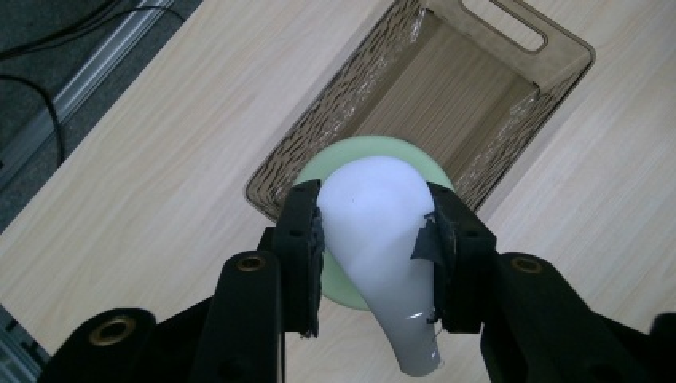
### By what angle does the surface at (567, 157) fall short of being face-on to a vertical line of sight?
0°

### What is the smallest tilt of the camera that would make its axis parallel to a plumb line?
6°

